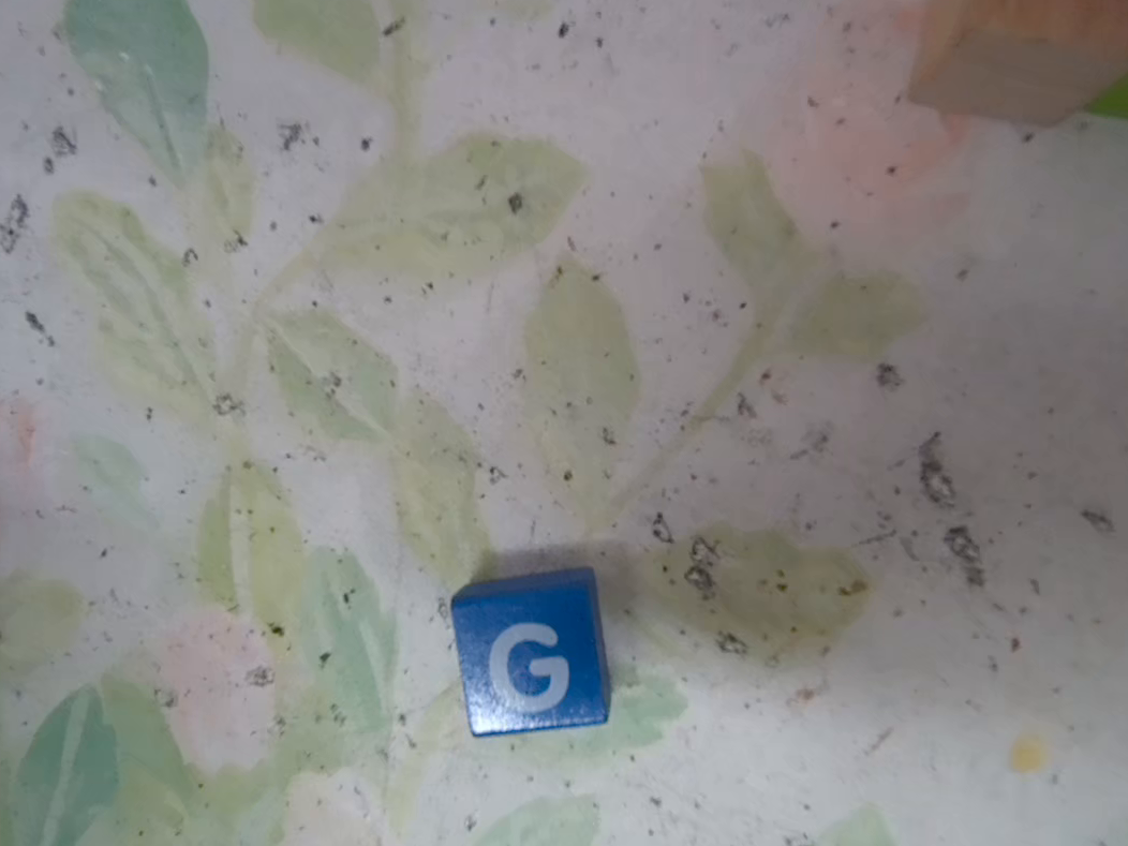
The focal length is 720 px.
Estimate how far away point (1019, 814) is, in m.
0.16
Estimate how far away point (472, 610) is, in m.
0.15
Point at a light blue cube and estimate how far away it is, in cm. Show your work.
Position in the image: (532, 651)
Opposite edges: (520, 577), (541, 728)
Size in the image = sqrt((541 - 520)**2 + (728 - 577)**2) = 152 px
Real size ~ 3.0 cm
Distance from the camera = focal length * real size / size in the image = 720 * 3.0 / 152 = 14.2 cm
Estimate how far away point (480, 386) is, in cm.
16.1
